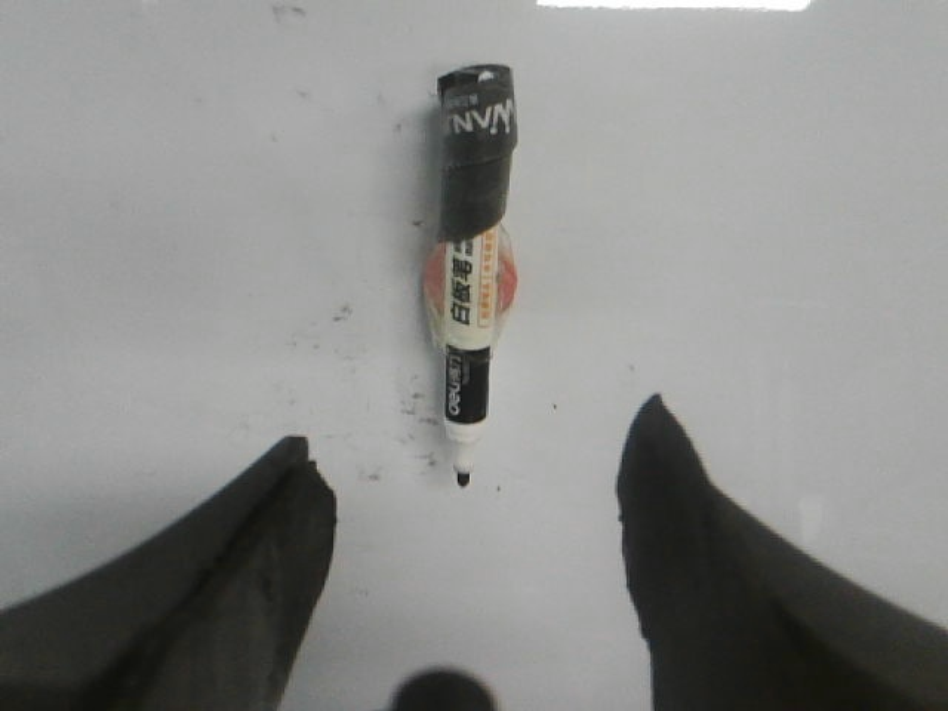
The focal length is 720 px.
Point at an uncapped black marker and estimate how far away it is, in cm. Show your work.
Pixel: (470, 282)
Opposite edges: (477, 67), (481, 436)
Size in the image = sqrt((481 - 477)^2 + (436 - 67)^2) = 369 px
Real size: about 11.5 cm
Depth = focal length * real size / size in the image = 720 * 11.5 / 369 = 22.4 cm
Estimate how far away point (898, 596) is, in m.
0.295
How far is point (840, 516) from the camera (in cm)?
27.9
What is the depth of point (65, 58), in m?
0.210
